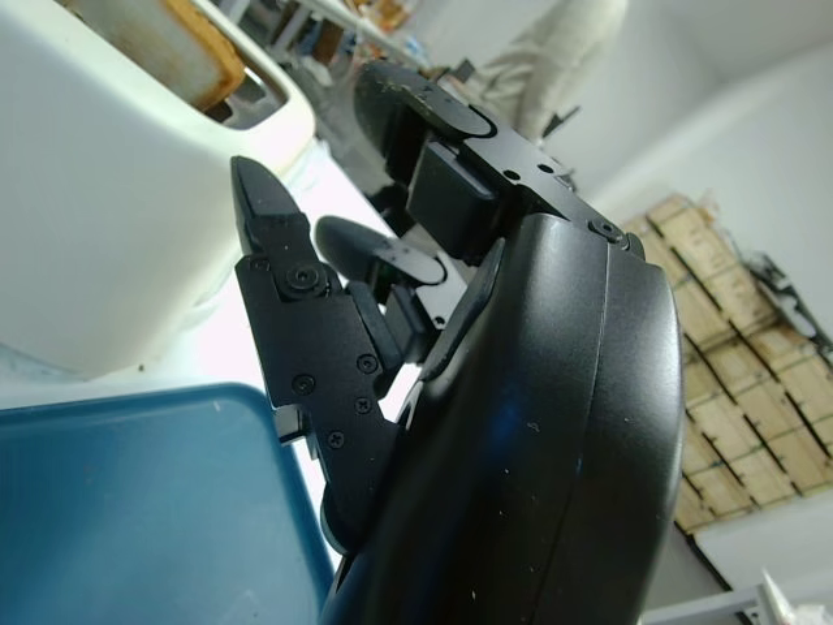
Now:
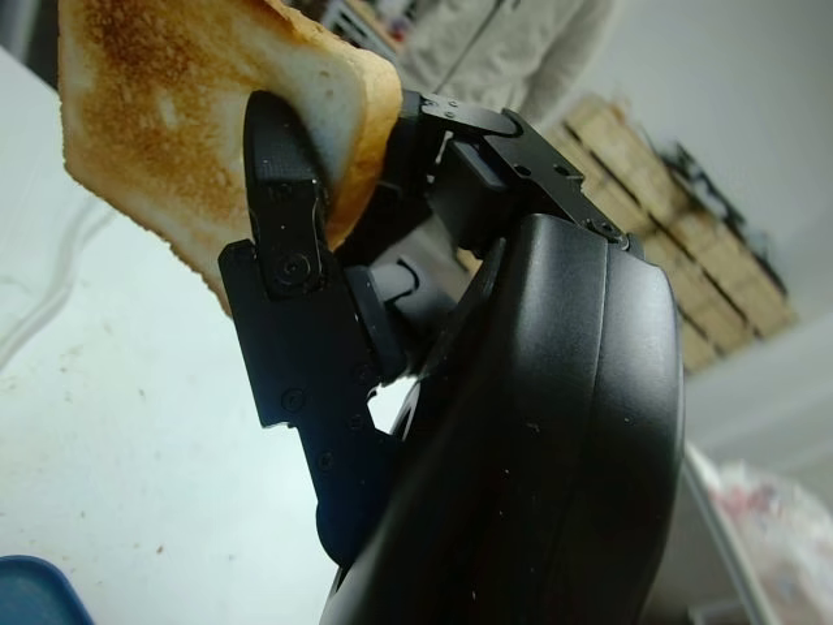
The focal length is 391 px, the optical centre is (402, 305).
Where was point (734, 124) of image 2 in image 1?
[828, 246]
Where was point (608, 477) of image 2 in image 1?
on the gripper
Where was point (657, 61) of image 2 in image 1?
[751, 175]
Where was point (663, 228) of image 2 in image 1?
[743, 338]
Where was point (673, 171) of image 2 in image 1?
[759, 281]
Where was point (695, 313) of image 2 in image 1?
[773, 437]
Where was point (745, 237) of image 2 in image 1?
[832, 364]
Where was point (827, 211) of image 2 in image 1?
out of view
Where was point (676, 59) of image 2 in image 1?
[770, 175]
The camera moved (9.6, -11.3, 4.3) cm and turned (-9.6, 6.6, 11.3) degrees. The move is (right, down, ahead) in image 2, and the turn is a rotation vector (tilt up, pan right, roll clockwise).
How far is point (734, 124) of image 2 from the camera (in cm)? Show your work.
In image 1: (828, 246)
Lens distortion: too large to triangulate
Depth ≈ 258.9 cm
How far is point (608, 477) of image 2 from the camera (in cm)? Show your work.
In image 1: it moves with the camera, so can't triangulate
Depth ≈ 5.4 cm
